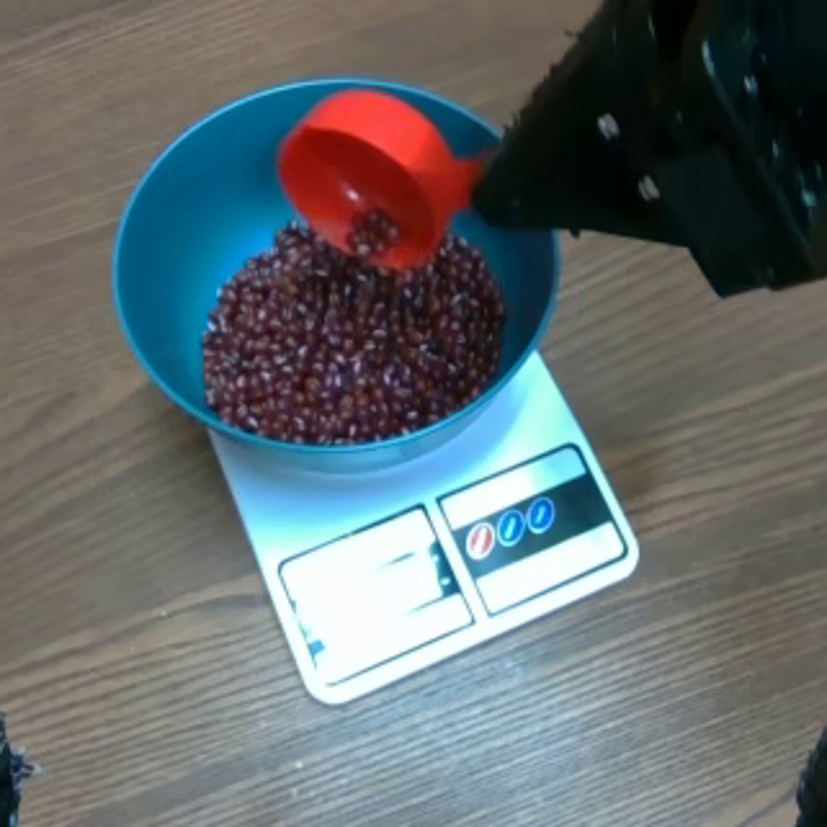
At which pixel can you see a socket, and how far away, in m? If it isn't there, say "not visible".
not visible
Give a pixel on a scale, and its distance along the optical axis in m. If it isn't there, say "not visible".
(421, 568), 0.353 m
